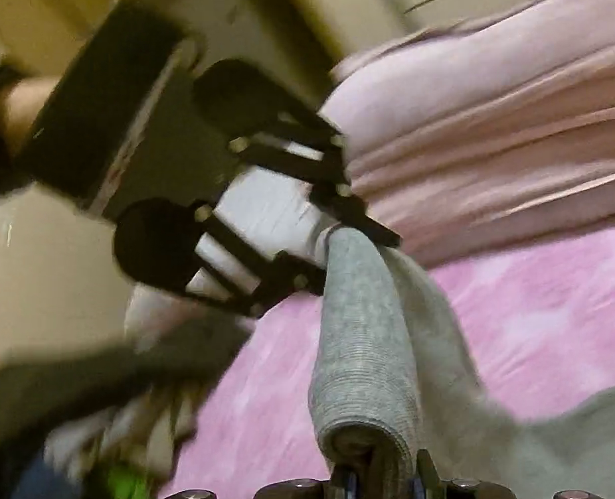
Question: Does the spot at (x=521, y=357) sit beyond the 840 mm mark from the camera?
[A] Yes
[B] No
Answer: B

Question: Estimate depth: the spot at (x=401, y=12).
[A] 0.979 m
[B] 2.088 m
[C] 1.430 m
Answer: B

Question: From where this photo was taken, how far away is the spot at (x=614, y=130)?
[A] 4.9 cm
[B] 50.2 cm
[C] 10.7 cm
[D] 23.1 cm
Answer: B

